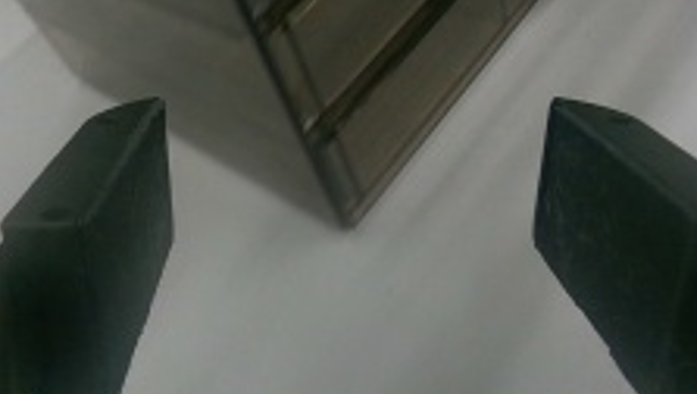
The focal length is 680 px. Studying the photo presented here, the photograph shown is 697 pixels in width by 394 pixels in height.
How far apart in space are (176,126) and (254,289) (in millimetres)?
61

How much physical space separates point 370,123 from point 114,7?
6.9 centimetres

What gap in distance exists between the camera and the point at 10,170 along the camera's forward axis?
0.23m

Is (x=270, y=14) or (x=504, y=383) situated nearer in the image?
(x=270, y=14)

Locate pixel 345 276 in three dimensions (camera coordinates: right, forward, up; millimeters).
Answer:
(-1, 174, -20)

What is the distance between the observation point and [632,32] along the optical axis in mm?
198

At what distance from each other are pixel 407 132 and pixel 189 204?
0.07 m

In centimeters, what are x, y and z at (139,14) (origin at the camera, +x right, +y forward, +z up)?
(-4.9, 15.5, 4.3)

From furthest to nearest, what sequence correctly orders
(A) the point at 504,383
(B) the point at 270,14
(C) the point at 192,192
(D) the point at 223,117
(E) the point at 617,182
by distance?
(C) the point at 192,192 > (D) the point at 223,117 > (A) the point at 504,383 > (B) the point at 270,14 > (E) the point at 617,182

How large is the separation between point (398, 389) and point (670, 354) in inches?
3.24

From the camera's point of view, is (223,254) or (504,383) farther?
(223,254)

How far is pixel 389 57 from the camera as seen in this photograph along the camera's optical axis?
16.1 centimetres

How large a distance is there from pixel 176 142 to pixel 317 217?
0.06 metres

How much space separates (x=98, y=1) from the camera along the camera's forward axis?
0.17m

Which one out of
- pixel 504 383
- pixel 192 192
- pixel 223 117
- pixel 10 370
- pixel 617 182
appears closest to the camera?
pixel 10 370

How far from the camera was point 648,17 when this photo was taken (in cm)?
19.9

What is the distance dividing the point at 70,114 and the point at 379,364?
0.488 ft

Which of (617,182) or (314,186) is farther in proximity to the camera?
(314,186)

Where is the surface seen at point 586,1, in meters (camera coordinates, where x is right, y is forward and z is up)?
(0.072, 0.209, 0.060)

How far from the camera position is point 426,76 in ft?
0.58

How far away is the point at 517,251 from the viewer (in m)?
0.17

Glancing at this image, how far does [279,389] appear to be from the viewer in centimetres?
16.1

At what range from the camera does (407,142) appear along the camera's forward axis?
0.18 m
